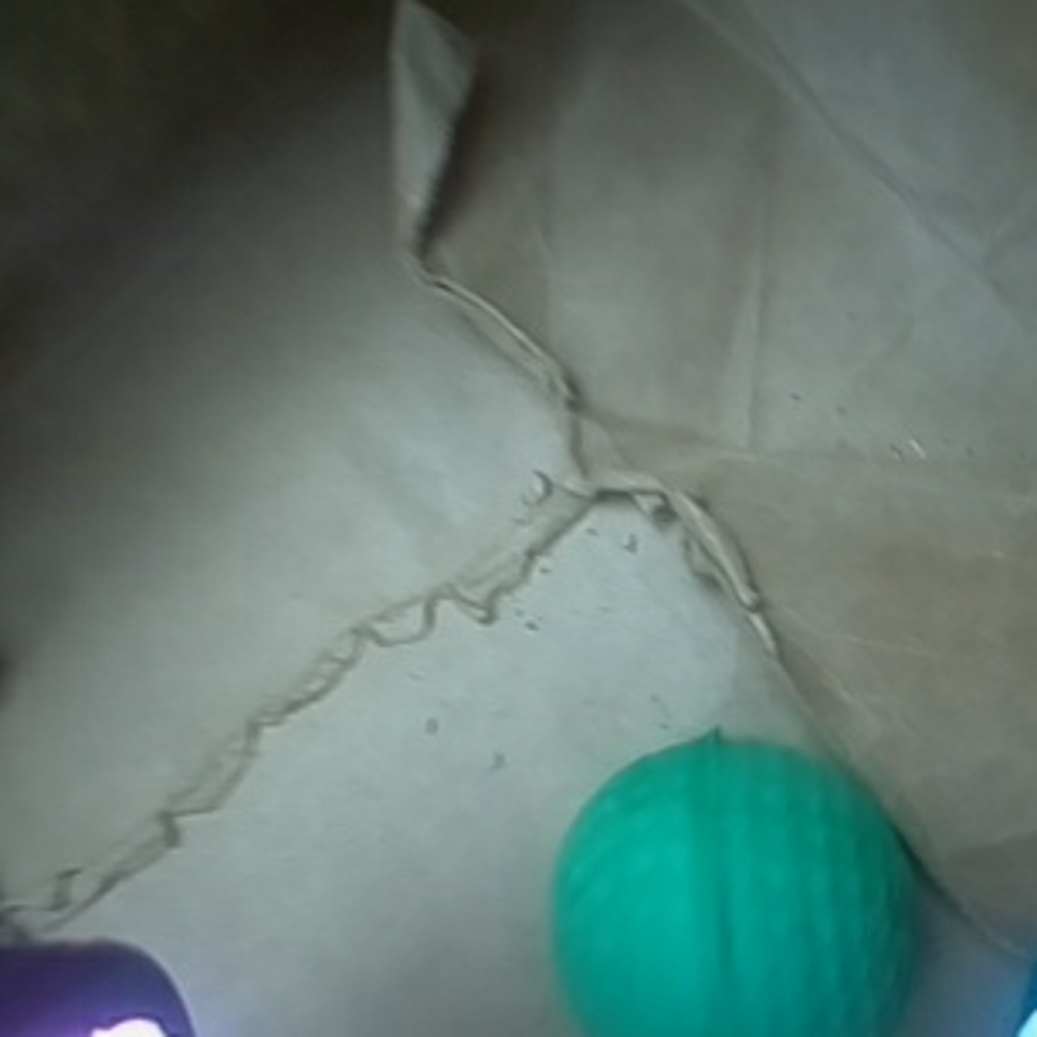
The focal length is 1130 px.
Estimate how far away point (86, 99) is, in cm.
15.1
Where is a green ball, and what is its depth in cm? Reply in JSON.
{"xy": [733, 926], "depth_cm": 12.4}
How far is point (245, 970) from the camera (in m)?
0.151
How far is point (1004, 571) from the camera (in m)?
0.143
